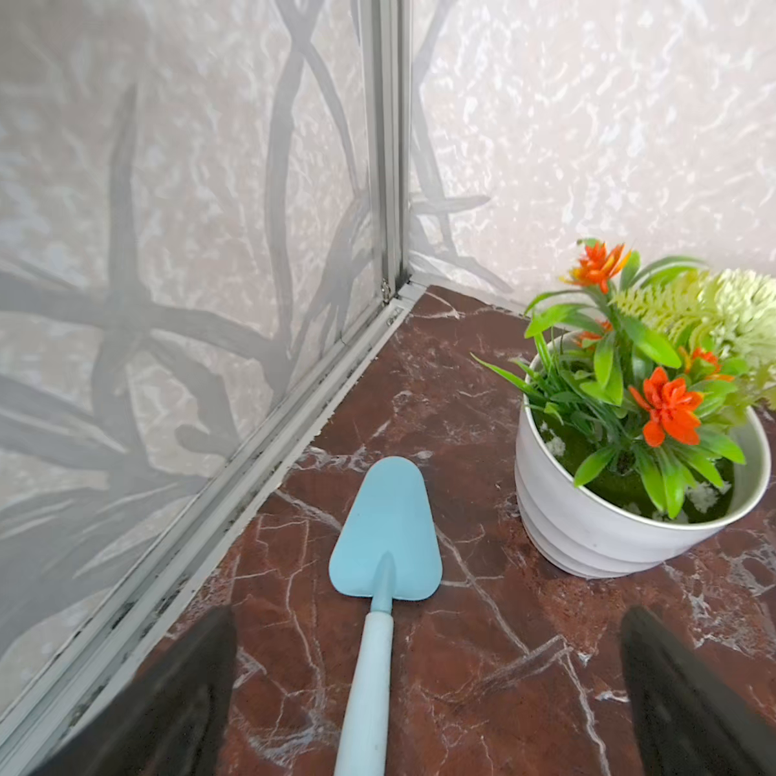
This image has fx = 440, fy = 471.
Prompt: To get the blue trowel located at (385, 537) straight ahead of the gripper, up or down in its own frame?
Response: down

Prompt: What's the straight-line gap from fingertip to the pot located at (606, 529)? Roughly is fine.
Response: 0.15 m

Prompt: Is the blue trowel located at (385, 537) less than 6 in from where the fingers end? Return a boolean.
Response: false

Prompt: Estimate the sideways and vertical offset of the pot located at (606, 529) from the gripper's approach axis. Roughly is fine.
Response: right: 0.09 m; down: 0.07 m

